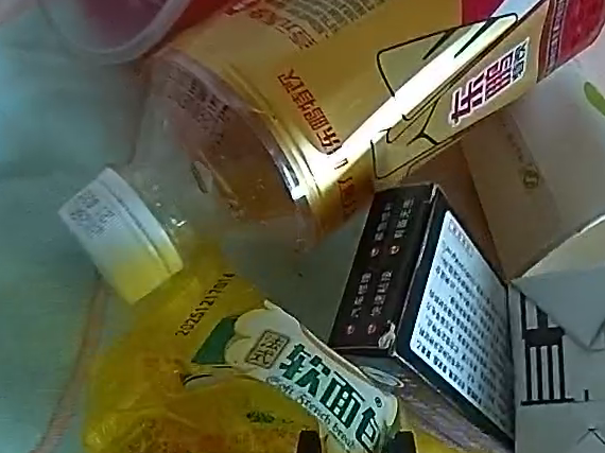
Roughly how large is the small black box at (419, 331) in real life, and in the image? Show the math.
True span ~ 5.6 cm
Endpoints: (412, 186), (424, 424)
Span in pixels = sqrt((424 - 412)**2 + (424 - 186)**2) = 238 px
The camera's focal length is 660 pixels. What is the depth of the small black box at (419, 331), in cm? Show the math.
Depth = focal length * true span / span in pixels = 660 * 5.6 / 238 = 15.5 cm
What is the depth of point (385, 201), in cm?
15.6
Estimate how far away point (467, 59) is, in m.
0.155
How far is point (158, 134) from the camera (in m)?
0.148
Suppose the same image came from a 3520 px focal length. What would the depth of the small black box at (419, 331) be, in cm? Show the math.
Depth = focal length * true span / span in pixels = 3520 * 5.6 / 238 = 82.8 cm
